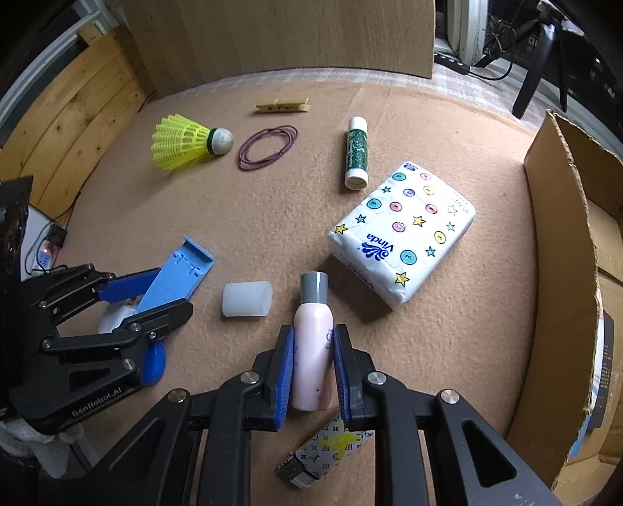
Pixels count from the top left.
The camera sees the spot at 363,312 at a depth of five inches.
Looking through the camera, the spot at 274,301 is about six inches away.
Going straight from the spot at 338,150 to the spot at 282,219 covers three inches.
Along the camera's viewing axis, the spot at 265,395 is three inches out.
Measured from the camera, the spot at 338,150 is seven inches away.
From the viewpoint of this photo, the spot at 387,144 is seven inches away.
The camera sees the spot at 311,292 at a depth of five inches.
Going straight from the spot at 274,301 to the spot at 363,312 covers two inches.
